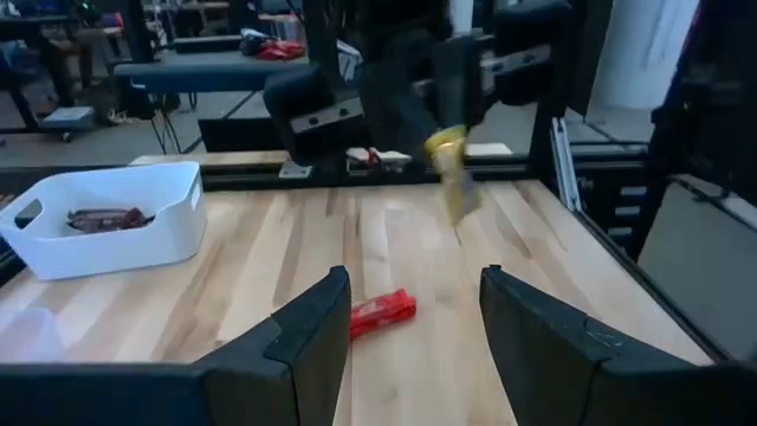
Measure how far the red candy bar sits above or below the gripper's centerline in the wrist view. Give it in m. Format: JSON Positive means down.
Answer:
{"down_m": 0.159}
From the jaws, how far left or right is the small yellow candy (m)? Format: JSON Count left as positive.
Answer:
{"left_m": -0.025}
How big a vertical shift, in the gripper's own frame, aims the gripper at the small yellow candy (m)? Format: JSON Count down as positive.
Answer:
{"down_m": -0.008}
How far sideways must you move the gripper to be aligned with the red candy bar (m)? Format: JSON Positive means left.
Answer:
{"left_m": 0.011}
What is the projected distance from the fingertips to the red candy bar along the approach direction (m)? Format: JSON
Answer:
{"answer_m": 0.225}
